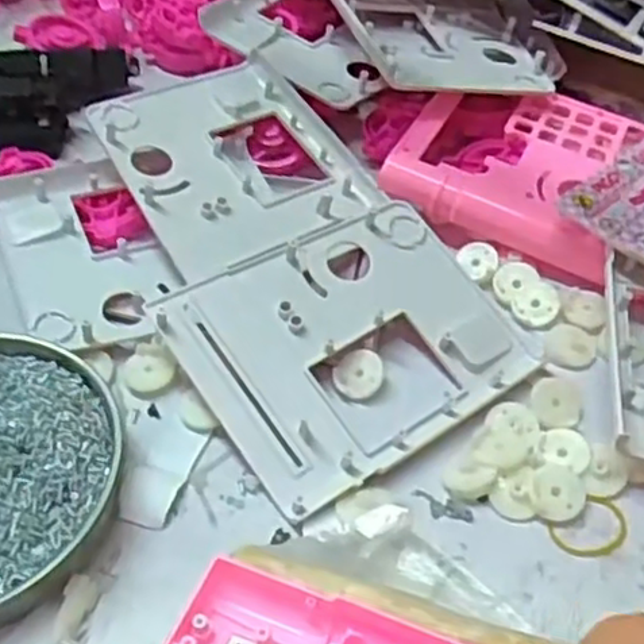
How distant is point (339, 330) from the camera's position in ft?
1.314

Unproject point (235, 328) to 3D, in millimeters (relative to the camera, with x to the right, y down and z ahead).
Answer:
(-38, 3, 392)

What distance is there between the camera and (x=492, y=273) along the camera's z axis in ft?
1.452

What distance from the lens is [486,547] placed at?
1.132 feet

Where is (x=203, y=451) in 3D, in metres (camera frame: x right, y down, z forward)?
(-0.051, 0.055, 0.377)

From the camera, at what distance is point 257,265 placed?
1.352 ft

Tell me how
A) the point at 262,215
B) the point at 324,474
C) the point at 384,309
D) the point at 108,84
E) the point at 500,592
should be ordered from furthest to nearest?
the point at 108,84
the point at 262,215
the point at 384,309
the point at 324,474
the point at 500,592

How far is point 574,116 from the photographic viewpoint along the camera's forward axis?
1.685 ft

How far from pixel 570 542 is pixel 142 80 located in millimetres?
399

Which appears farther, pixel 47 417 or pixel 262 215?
pixel 262 215

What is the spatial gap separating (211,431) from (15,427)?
0.081 meters

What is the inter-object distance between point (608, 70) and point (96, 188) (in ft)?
1.022

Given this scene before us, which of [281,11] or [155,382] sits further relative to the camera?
[281,11]

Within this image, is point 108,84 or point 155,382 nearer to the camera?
point 155,382

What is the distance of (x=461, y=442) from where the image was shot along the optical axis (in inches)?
14.76

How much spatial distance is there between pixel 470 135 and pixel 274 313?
0.187m

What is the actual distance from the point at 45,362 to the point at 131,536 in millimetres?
89

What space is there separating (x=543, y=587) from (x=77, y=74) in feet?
1.347

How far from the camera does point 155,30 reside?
575 mm

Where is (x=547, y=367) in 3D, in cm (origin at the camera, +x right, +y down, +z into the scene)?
(10.4, 2.1, 40.5)

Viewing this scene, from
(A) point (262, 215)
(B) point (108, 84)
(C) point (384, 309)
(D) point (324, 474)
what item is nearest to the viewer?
(D) point (324, 474)

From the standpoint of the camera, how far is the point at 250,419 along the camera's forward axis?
14.80 inches

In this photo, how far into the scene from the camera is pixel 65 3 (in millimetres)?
628
